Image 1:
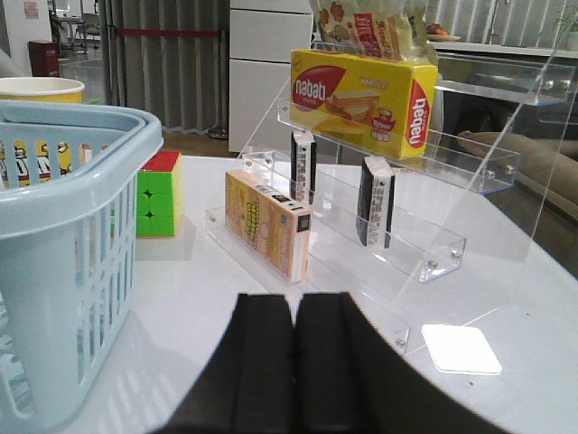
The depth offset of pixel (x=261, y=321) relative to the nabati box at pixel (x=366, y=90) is -14 inches.
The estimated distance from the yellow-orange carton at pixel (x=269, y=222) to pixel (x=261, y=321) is 16 inches.
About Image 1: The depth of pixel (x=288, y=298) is 18 inches.
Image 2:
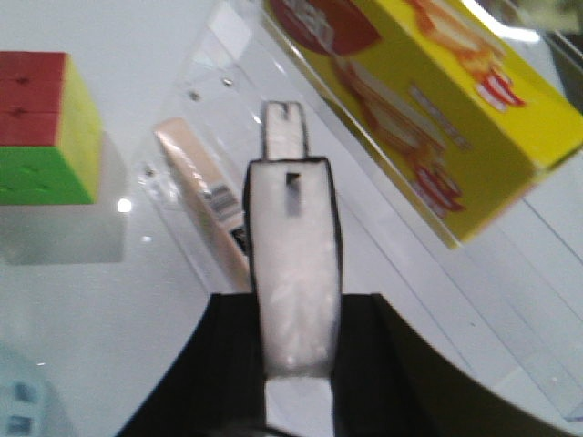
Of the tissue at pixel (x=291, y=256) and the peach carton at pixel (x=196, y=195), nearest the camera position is the tissue.
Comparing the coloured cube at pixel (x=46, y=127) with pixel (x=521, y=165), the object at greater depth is the coloured cube at pixel (x=46, y=127).
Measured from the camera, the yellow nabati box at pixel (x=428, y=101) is 8 inches away.
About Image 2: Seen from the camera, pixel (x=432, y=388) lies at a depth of 3 inches.
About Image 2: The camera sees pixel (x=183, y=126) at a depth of 13 inches.
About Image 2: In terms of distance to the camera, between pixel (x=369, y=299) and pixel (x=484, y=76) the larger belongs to pixel (x=484, y=76).
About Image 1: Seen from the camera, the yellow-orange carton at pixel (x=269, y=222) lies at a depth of 19 inches.
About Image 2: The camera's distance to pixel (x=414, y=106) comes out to 9 inches.
